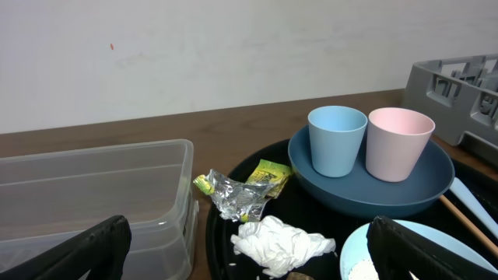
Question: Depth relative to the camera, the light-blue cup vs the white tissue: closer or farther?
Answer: Farther

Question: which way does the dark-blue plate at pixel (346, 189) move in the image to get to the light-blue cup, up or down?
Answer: Up

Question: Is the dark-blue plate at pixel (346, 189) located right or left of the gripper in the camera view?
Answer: Right

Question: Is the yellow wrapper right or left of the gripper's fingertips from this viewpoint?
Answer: Right

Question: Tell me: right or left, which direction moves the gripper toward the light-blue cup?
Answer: Right

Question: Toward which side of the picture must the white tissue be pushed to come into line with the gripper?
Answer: Left

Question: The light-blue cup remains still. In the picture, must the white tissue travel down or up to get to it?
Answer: Up

